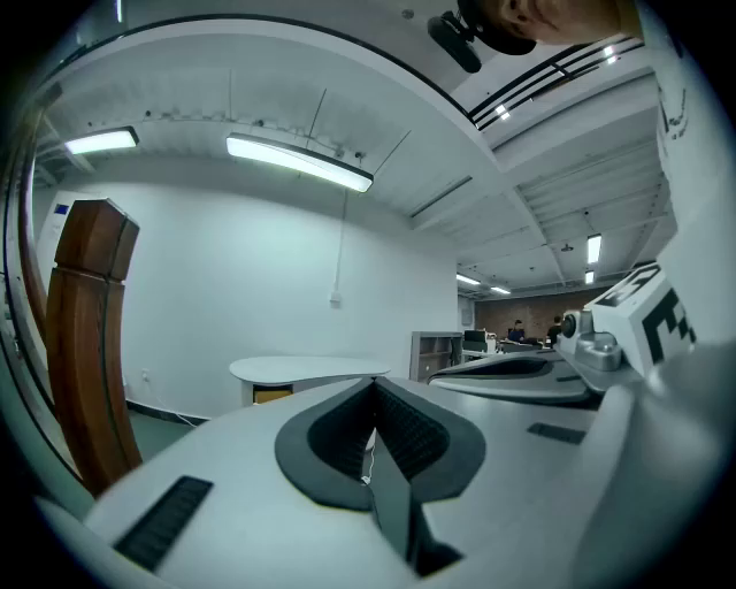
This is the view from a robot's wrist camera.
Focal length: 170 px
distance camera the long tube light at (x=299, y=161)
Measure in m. 1.06 m
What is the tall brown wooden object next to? It stands next to the white wall, on the left side of the view.
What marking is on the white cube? The white cube has bold black blocky markings, like a printed tag pattern.
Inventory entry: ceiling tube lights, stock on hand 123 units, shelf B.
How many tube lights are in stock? There are 123 units of ceiling tube lights in stock.
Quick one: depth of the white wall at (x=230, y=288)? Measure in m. 1.25 m
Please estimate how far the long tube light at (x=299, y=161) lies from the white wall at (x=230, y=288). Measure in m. 1.17 m
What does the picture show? A fisheye view of a white-walled indoor workspace with a gripper in the foreground, a curved white table, a tall brown wooden object and people in the distance.
